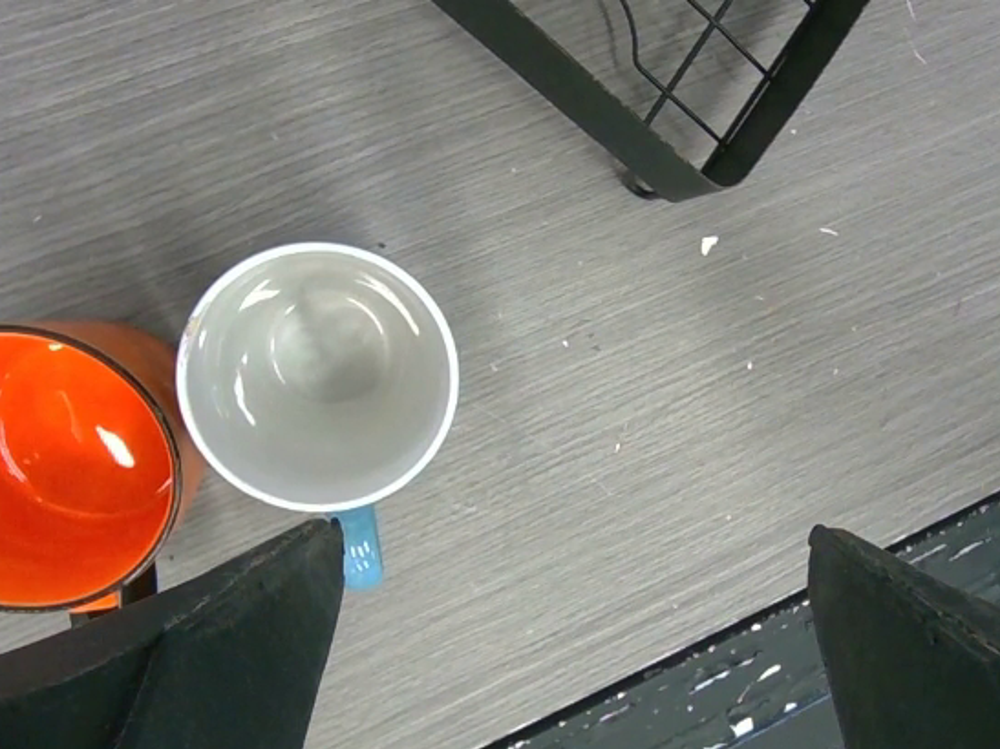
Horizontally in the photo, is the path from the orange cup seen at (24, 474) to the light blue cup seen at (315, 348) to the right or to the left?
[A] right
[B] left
[A] right

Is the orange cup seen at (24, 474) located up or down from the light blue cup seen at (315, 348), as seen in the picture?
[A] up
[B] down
[B] down

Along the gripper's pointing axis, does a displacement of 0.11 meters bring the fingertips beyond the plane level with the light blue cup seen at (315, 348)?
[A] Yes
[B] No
[B] No

